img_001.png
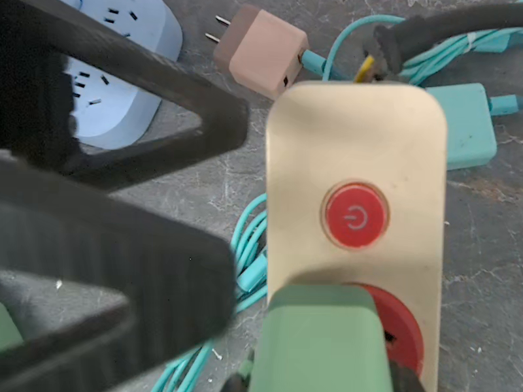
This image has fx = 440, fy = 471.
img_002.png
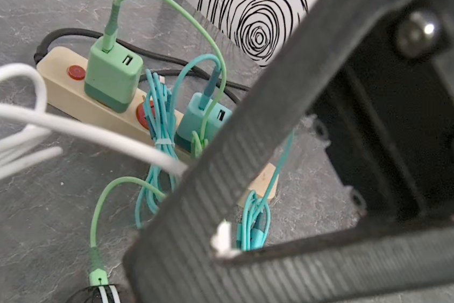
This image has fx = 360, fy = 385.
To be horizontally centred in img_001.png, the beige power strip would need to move left.
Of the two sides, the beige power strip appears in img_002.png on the left.
